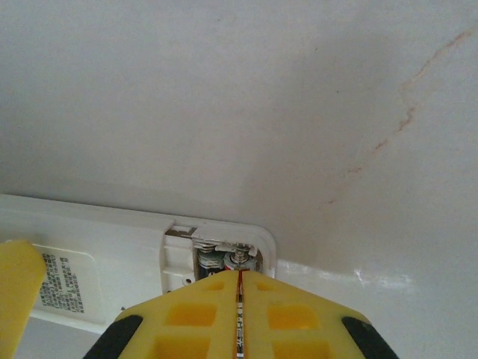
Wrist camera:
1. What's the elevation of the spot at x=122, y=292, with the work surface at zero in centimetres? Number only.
1.8
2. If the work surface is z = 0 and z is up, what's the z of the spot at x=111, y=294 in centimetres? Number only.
1.8
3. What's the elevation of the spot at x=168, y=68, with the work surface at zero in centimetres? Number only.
0.0
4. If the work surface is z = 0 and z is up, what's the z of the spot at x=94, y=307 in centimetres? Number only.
1.8
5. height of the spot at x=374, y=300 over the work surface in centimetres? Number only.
0.0
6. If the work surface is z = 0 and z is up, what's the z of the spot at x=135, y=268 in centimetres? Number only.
1.7
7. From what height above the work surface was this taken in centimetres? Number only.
8.9
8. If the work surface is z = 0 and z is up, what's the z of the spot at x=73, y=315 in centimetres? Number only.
1.8
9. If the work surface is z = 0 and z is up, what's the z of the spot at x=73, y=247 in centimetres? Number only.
1.7
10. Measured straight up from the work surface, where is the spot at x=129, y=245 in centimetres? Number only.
1.6
